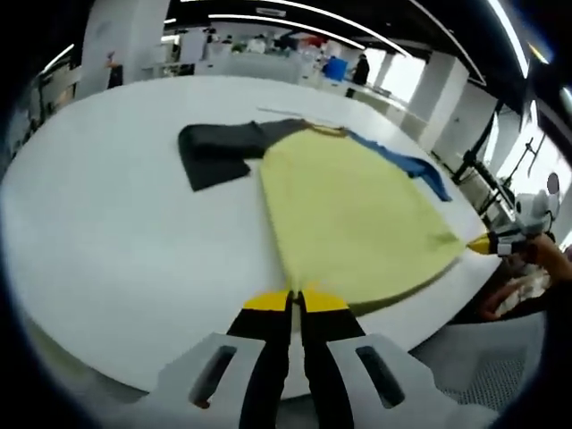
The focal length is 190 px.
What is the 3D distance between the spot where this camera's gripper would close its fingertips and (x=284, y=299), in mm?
29

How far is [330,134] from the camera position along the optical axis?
0.426 meters

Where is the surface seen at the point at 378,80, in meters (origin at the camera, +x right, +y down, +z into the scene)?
(2.640, -4.046, 4.486)

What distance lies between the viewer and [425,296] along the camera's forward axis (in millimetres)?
185

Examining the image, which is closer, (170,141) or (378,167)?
(170,141)

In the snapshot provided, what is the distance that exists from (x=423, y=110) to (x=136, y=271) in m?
4.857

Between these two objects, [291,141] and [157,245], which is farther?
[291,141]

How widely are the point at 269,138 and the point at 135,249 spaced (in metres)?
0.293

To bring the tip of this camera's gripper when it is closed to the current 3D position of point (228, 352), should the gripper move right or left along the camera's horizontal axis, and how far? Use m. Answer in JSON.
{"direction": "left", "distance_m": 0.023}

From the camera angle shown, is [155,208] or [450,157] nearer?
[155,208]

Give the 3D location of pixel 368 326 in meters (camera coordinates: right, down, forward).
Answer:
(0.073, 0.113, 0.150)

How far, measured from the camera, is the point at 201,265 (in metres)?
0.155

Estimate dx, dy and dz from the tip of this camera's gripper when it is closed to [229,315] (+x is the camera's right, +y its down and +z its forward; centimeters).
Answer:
(-5.1, 3.6, 0.8)

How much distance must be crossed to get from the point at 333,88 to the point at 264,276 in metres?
2.570

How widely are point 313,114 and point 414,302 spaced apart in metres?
0.552

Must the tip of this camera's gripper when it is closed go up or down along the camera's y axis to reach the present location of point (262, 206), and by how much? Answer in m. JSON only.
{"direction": "up", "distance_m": 0.056}

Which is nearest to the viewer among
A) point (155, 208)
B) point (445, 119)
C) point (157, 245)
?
point (157, 245)

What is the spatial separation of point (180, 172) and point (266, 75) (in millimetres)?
996

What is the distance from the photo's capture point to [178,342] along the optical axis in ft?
0.335

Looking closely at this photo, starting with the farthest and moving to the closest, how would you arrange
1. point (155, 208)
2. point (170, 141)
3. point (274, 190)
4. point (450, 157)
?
point (450, 157)
point (170, 141)
point (274, 190)
point (155, 208)

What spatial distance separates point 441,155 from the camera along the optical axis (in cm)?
360.1

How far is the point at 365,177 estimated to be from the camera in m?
0.327

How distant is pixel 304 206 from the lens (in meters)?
0.233

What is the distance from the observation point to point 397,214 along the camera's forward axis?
0.911ft

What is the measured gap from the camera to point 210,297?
13.9cm

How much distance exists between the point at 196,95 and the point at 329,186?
55.9 cm

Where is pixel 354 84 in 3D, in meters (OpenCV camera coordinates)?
(1.019, -2.127, 2.581)
